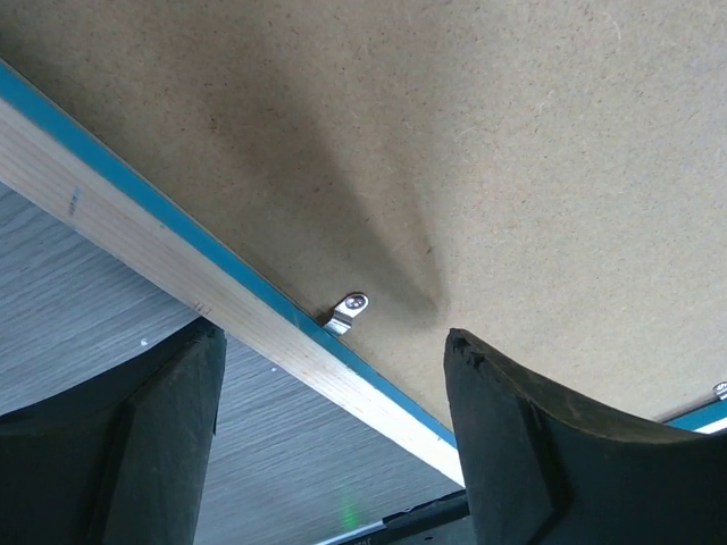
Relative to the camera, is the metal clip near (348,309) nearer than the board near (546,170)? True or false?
false
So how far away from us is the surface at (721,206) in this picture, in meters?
0.157 metres
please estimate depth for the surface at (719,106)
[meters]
0.129 metres
